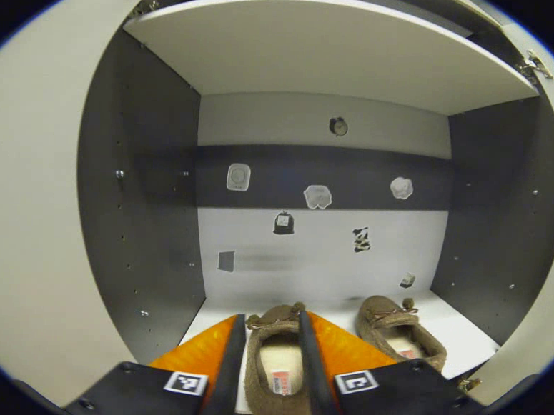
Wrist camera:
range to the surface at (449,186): 36.1 centimeters
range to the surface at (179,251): 29.8 centimeters
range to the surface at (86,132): 11.4 centimeters
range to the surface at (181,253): 30.6 centimeters
